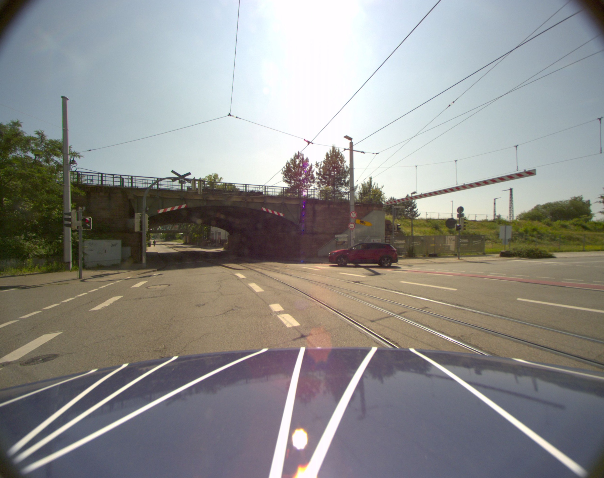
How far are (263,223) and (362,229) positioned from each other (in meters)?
12.0

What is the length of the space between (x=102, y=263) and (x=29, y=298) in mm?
8038

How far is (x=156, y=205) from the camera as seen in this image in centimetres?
1768

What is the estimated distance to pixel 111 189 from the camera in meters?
16.1

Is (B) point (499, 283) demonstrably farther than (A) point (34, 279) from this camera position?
No

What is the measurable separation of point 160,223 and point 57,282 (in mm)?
22217

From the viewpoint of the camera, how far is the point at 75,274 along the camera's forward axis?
11.6 meters

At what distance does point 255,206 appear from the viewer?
20.2 metres

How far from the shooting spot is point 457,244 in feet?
67.4

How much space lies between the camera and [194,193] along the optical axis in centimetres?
1771

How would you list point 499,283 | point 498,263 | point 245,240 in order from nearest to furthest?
point 499,283 → point 498,263 → point 245,240

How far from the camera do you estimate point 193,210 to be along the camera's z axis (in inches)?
835

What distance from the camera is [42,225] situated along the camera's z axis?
1298 centimetres

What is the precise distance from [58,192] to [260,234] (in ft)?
59.9

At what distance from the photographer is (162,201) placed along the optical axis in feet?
58.4

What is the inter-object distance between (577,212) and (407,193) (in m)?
62.3

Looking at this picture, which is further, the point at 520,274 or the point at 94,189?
the point at 94,189

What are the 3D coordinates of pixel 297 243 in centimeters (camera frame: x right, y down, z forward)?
(-62, 22, 2162)

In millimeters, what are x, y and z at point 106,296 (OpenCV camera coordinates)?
(-6672, 1856, 7178)

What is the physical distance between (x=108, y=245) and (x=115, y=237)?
250 centimetres

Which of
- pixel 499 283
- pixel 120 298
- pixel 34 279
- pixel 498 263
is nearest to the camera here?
pixel 120 298

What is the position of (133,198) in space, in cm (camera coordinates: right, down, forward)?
(-1339, -342, 1676)

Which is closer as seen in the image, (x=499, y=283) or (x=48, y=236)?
(x=499, y=283)
